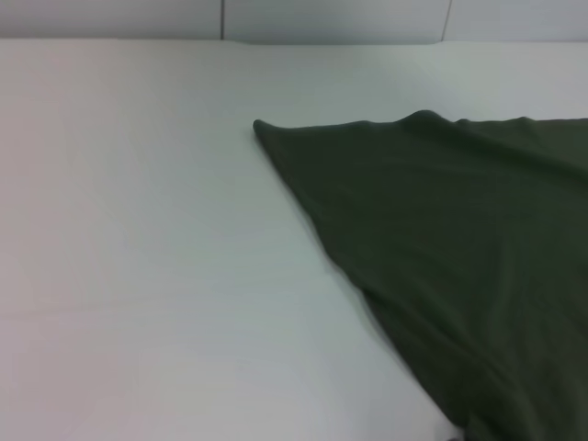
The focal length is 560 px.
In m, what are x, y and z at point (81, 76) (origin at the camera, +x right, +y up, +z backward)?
(-0.255, 0.182, -0.697)

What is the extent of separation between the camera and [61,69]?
711 millimetres

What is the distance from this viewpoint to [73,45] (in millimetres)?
792

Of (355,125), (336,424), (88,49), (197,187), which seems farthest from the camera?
(88,49)

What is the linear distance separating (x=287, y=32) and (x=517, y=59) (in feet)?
1.295

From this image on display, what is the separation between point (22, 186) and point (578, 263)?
0.461m

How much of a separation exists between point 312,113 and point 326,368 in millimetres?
399

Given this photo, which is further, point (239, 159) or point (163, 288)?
point (239, 159)

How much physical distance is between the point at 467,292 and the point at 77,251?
285mm

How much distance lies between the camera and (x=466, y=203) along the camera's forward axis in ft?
1.704

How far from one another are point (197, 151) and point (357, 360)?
299 mm

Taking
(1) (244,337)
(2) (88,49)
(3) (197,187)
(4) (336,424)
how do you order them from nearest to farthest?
(4) (336,424) → (1) (244,337) → (3) (197,187) → (2) (88,49)

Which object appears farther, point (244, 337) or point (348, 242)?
point (348, 242)

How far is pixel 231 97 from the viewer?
2.258 feet

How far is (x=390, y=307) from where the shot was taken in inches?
15.07

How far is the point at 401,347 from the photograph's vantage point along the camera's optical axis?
356 mm

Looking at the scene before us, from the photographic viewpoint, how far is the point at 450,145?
24.51 inches

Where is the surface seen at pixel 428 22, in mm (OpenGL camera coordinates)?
(239, 343, -958)

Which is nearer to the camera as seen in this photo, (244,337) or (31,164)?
(244,337)

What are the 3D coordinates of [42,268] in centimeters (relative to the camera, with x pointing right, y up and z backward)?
(-17.0, -3.1, -39.2)

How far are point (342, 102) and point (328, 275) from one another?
0.357 meters

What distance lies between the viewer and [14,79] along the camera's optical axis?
669 mm

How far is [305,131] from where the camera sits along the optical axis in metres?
0.621
